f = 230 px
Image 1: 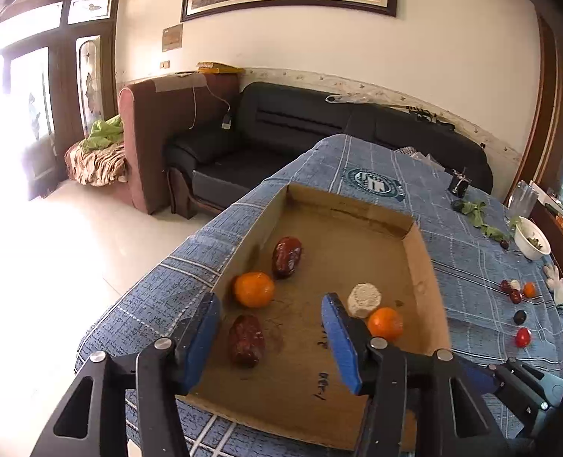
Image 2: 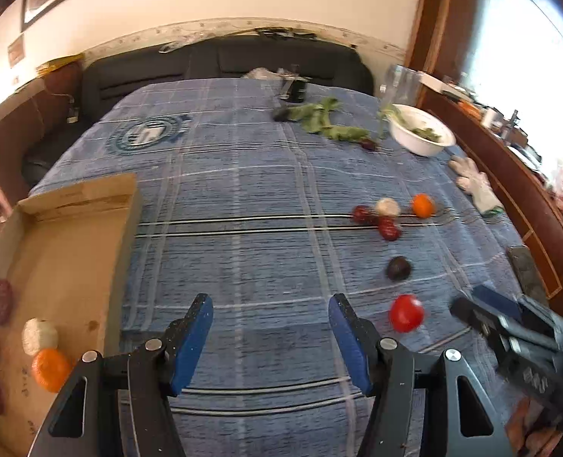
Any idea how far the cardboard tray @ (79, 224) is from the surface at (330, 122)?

They're about 420 millimetres apart.

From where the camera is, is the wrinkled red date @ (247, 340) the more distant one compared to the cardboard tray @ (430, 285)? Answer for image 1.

No

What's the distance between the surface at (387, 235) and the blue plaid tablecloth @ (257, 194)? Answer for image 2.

Close to 142 millimetres.

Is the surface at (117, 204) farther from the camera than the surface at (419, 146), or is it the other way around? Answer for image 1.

Farther: the surface at (117, 204)

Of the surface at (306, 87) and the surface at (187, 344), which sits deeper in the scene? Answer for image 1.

The surface at (306, 87).

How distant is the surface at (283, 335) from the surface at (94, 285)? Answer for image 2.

That's roughly 162 millimetres.

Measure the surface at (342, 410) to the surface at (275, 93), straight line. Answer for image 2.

I get 570 millimetres.

